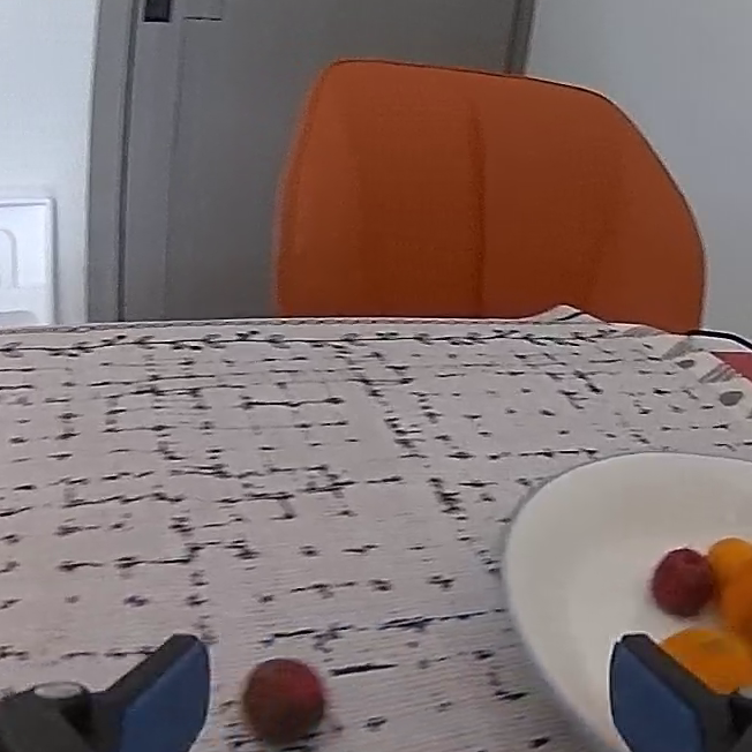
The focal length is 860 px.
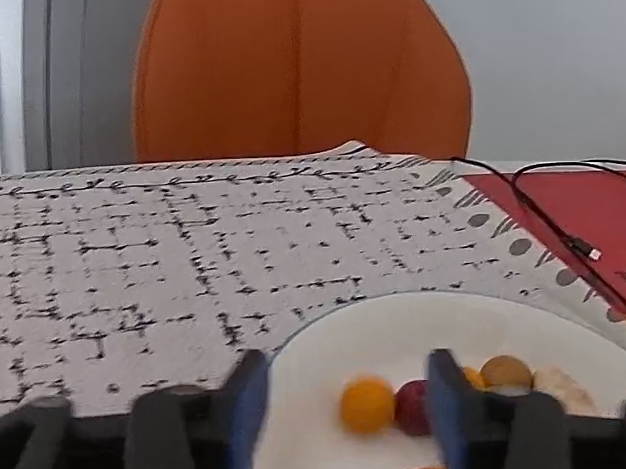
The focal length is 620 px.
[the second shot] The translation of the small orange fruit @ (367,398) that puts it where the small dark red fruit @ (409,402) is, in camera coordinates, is 2 centimetres to the right, 0 centimetres down and 0 centimetres forward.
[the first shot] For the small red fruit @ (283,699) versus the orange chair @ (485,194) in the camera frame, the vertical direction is down.
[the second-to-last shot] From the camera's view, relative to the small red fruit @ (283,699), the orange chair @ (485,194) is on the right.
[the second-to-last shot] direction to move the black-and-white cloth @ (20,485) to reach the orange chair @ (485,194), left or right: right
